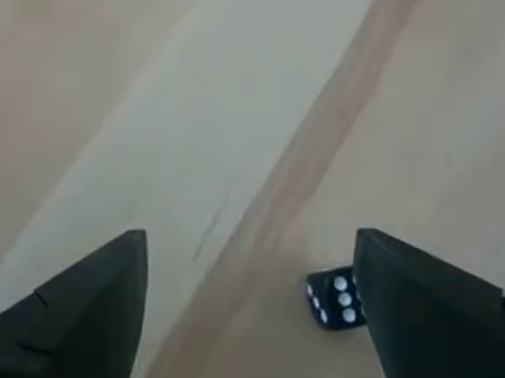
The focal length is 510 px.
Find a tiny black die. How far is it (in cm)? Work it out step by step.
Location: (330, 299)
Edge pixels: (325, 271), (342, 329)
Apparent span = sqrt((342 - 325)^2 + (329 - 271)^2) = 60 px
Actual span: about 1.3 cm
Distance from the camera = focal length * actual span / apparent span = 510 * 1.3 / 60 = 11.1 cm
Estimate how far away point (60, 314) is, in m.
0.067
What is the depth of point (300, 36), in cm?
14.3
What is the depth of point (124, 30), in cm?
13.7
